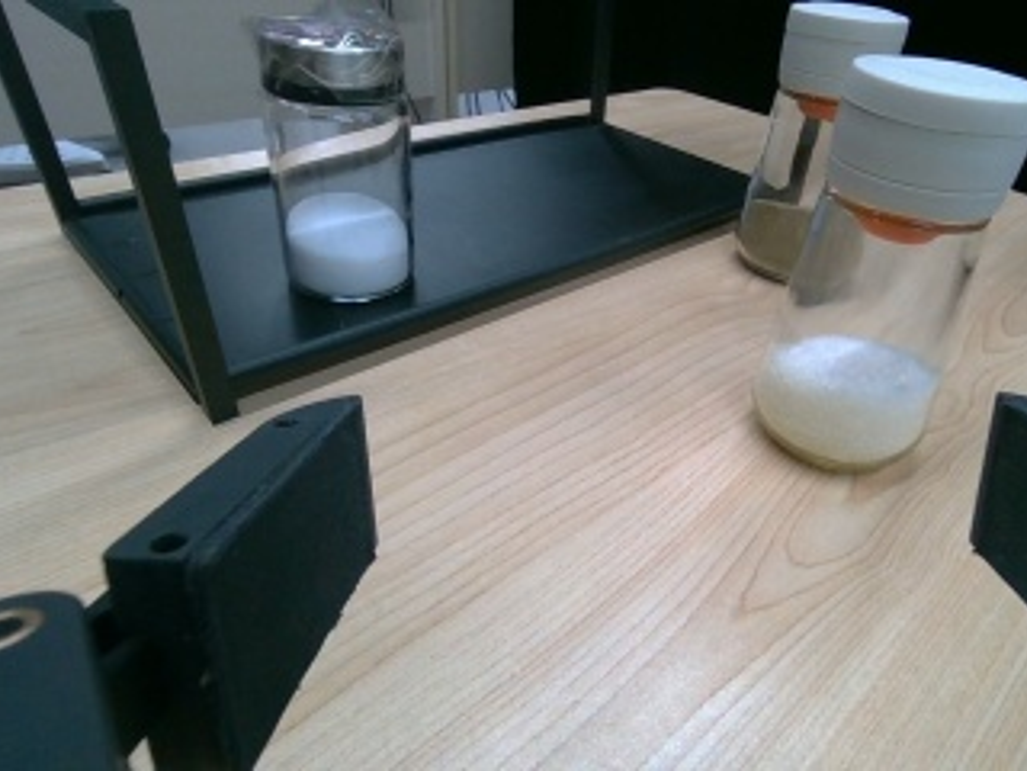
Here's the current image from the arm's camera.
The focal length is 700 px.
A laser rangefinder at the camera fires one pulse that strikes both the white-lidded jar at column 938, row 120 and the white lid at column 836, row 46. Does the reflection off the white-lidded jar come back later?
no
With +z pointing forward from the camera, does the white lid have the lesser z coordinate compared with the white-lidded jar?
no
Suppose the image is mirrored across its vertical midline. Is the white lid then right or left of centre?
left
